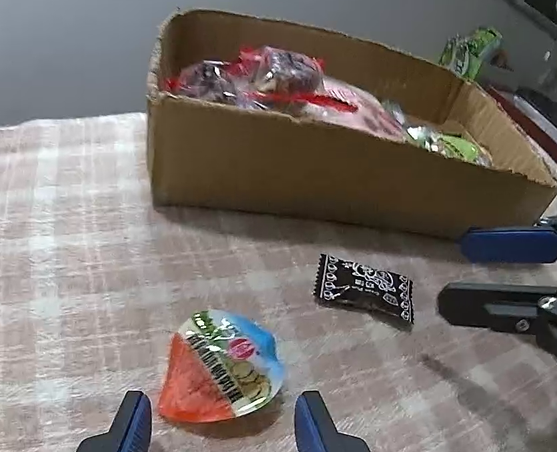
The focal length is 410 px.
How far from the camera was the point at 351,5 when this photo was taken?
0.715m

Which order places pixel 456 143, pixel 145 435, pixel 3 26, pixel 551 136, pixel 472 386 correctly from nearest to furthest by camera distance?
pixel 145 435 → pixel 472 386 → pixel 456 143 → pixel 3 26 → pixel 551 136

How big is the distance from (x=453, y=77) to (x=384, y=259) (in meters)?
0.221

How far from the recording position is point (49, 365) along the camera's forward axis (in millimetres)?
132

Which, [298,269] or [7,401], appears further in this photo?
[298,269]

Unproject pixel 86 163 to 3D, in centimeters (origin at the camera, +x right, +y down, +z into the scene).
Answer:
(-11.0, -4.0, 22.1)

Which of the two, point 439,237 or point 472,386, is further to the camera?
point 439,237

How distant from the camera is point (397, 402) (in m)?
0.159

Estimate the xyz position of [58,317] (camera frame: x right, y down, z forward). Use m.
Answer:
(-0.090, 0.035, 0.148)

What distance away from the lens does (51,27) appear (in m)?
0.524

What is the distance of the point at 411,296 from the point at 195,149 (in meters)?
0.126

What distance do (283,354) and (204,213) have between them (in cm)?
8.7

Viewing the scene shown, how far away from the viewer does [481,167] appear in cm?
20.0

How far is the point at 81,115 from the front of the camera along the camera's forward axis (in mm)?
652

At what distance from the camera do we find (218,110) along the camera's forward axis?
16.8 cm

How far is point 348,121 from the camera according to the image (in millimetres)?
242

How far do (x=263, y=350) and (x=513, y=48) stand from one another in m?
1.193
